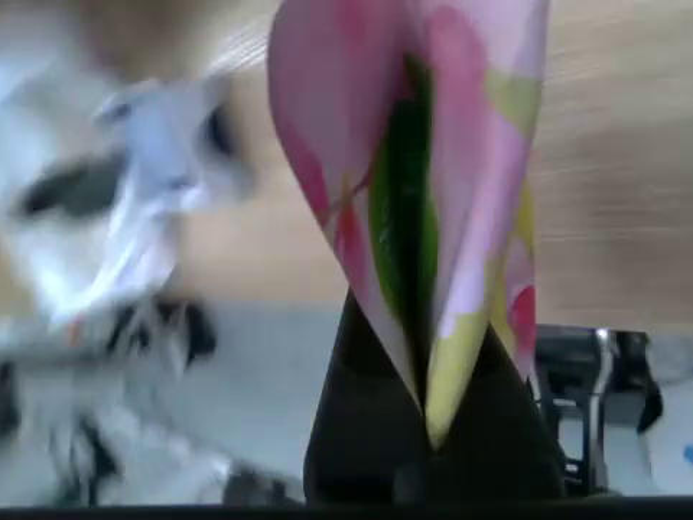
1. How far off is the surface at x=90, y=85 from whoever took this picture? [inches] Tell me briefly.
18 in, roughly.
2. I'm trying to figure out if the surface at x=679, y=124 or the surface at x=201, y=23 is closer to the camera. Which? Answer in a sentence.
The surface at x=679, y=124 is closer.
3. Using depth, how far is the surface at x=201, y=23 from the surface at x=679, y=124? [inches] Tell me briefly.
Approximately 14 in.
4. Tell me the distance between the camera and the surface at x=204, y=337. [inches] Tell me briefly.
81 in or so.
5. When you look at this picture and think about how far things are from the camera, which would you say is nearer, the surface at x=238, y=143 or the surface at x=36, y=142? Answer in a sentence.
The surface at x=238, y=143 is nearer the lens.
